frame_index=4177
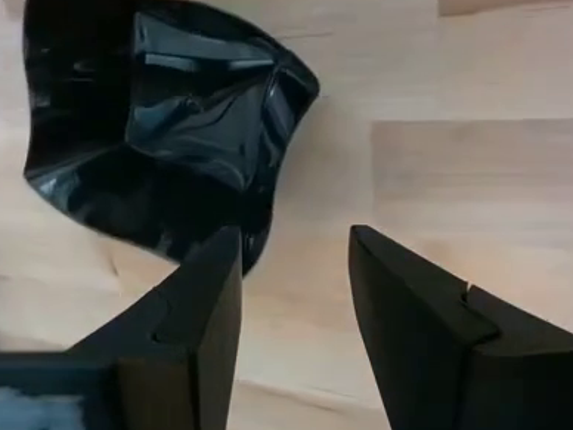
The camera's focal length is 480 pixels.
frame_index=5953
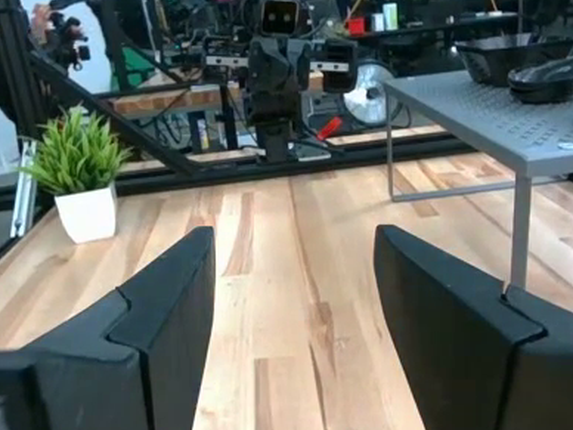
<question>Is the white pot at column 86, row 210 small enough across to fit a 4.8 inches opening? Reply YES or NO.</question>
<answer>YES</answer>
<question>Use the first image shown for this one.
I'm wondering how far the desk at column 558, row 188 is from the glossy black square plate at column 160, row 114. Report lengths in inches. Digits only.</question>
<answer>4.9</answer>
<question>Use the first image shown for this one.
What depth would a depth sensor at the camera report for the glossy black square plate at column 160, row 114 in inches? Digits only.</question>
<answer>6.2</answer>
